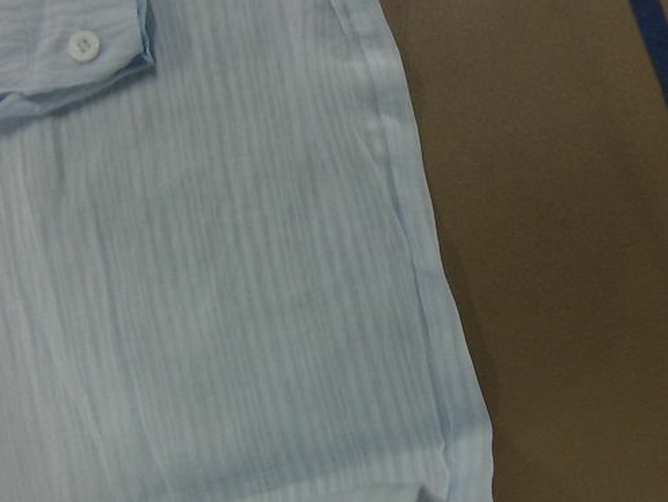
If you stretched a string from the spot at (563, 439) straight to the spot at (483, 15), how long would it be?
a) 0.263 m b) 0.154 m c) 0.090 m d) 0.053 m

b

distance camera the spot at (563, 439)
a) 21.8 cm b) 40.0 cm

a

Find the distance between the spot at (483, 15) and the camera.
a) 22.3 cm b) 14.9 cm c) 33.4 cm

a

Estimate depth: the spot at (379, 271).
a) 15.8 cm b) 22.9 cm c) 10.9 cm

b

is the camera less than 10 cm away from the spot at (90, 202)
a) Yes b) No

b

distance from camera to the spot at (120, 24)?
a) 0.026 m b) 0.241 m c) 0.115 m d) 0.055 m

b

